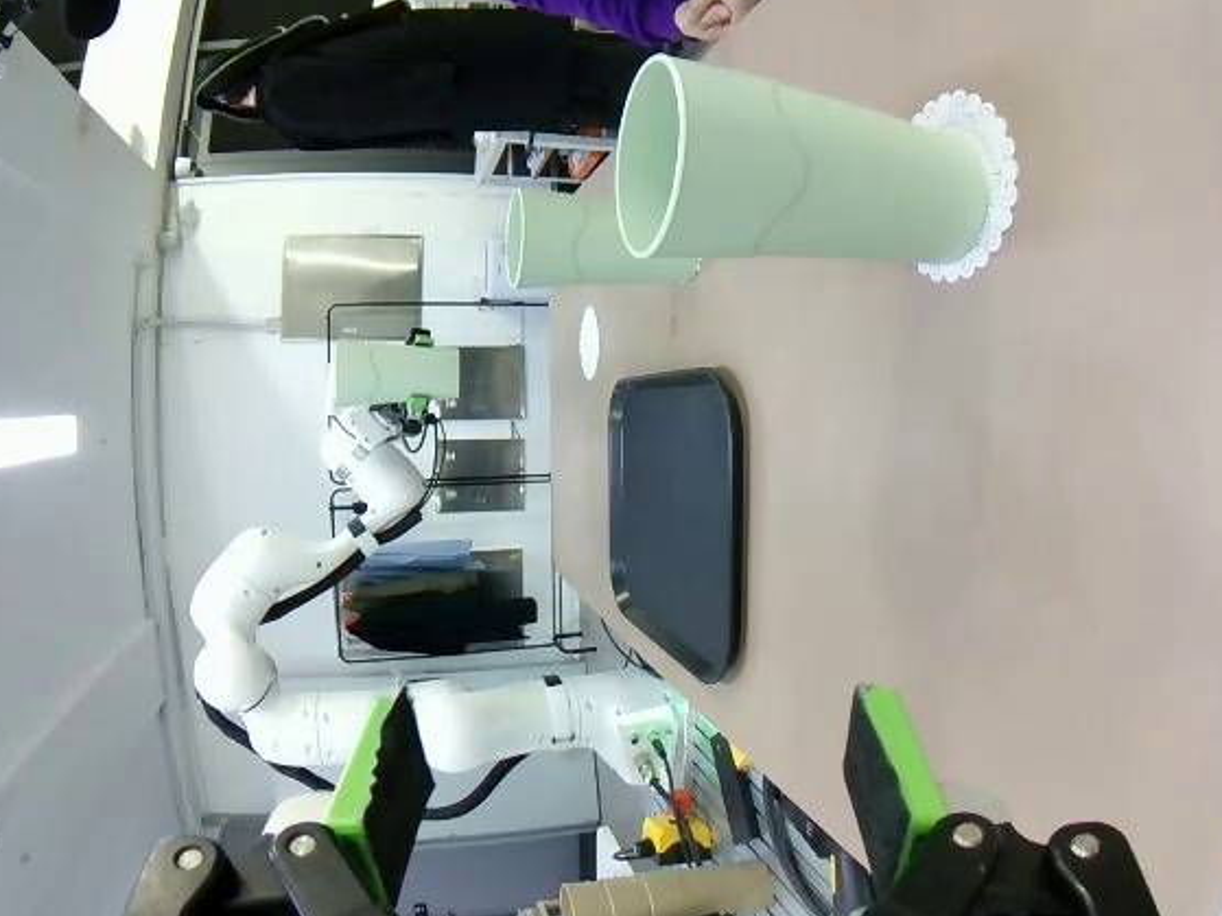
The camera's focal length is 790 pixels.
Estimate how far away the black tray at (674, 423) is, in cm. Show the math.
Physical span: about 26.4 cm
Opposite edges: (675, 372), (675, 659)
Span in the image = 659 - 372 = 287 px
Depth = focal length * physical span / span in the image = 790 * 26.4 / 287 = 72.7 cm
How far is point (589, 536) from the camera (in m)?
1.070
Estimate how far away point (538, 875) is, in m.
4.937
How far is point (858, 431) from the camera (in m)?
0.450
